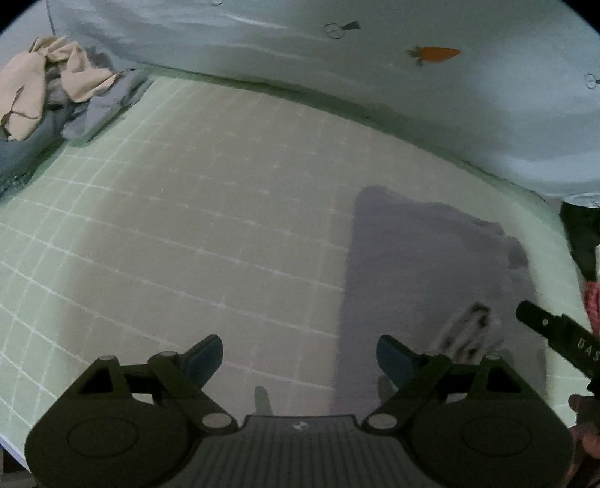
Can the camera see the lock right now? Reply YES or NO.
NO.
Checking: how far is the surface at (247, 43) from the garment located at (431, 282)?
46.0 cm.
Find the green grid-lined bed sheet. Give the pixel, then the depth in cm.
(188, 233), 28.1 cm
Of the two, the surface at (79, 238) and the surface at (96, 327), which one is farther back?
The surface at (79, 238).
What distance separates the surface at (347, 198) from the camera?
34.9 cm.
